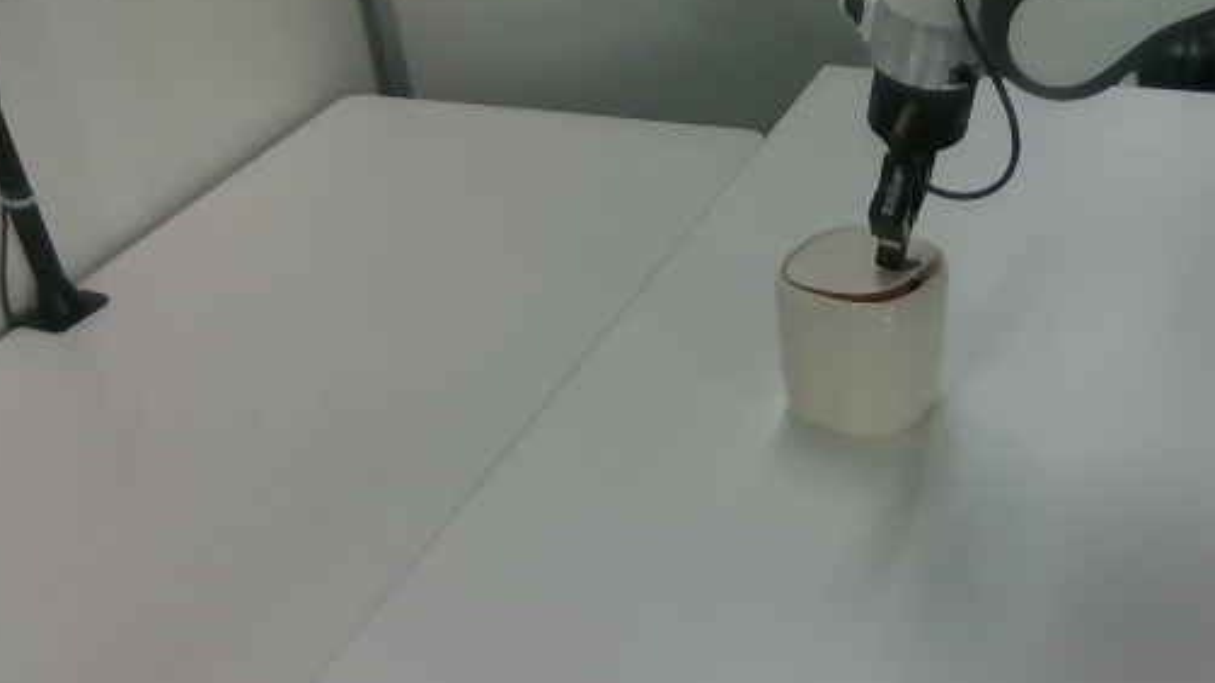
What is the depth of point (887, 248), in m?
1.160
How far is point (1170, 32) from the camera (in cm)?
87.3
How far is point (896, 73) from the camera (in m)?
1.024
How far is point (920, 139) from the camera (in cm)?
105.9
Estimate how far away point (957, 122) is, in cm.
105.7
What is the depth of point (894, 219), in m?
1.082
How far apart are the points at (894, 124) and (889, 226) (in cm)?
7.9
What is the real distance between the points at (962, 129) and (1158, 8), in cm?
22.4
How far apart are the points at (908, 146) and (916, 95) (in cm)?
3.6
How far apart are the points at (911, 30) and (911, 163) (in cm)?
10.7
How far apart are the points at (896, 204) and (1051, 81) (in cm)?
20.4
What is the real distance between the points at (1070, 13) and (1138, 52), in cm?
5.1
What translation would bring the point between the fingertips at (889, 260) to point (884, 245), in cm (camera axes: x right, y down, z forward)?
-0.7, -0.8, -2.6
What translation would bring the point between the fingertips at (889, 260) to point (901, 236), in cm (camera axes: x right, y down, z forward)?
0.2, -0.9, -6.9
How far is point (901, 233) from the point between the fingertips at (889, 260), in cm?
7.6
